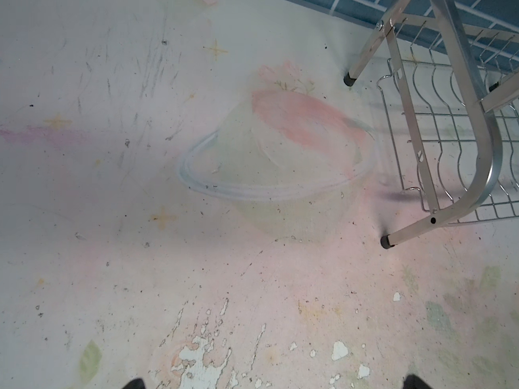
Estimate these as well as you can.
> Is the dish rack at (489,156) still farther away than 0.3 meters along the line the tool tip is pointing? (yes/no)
no
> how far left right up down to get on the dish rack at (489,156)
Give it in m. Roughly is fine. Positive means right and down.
(0.17, -0.04)
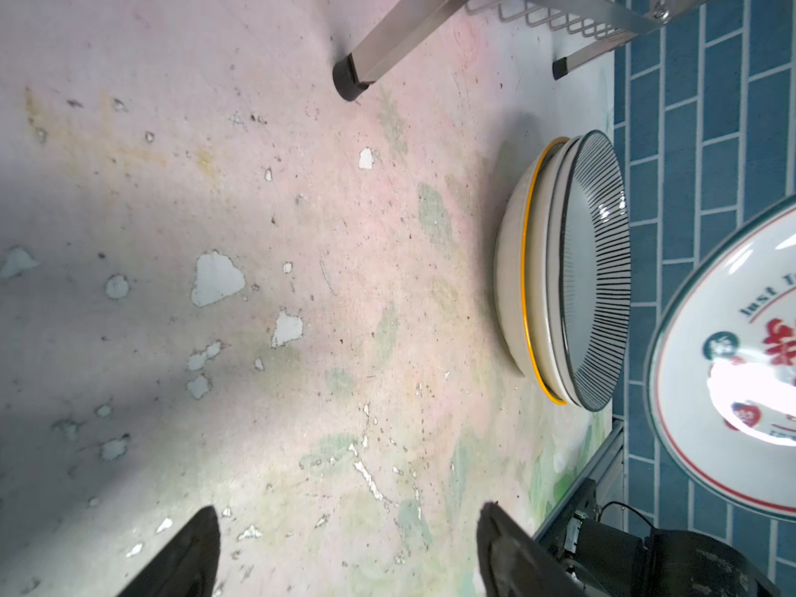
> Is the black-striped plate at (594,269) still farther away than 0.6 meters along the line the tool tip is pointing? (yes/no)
no
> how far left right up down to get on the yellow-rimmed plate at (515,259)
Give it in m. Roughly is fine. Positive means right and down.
(0.11, -0.02)
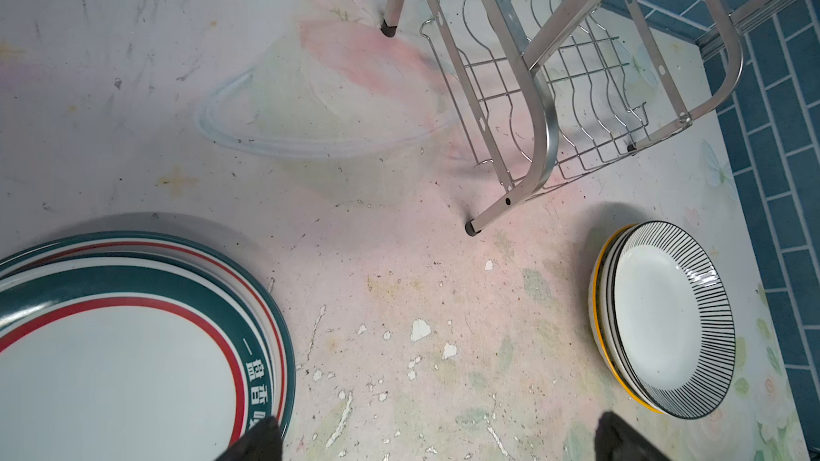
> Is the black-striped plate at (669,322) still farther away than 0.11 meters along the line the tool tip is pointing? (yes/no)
yes
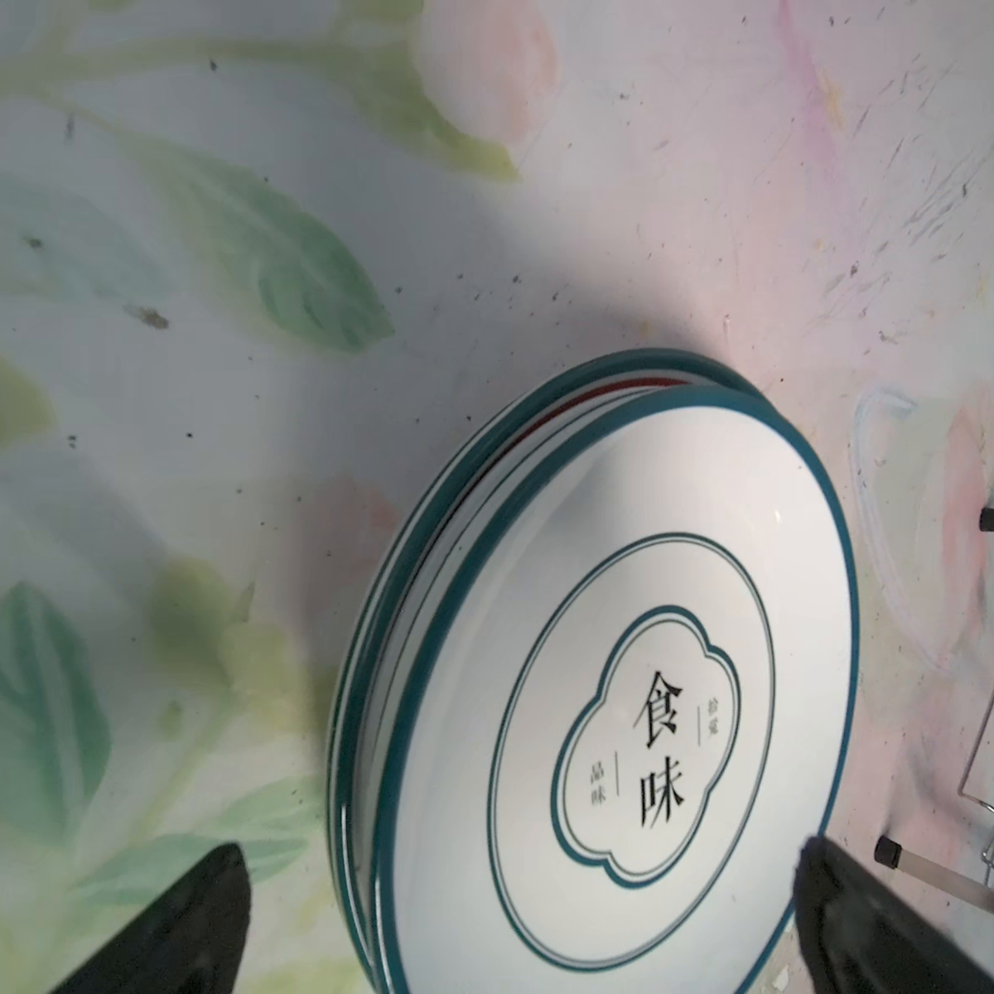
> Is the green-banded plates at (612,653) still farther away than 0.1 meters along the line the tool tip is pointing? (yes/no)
no
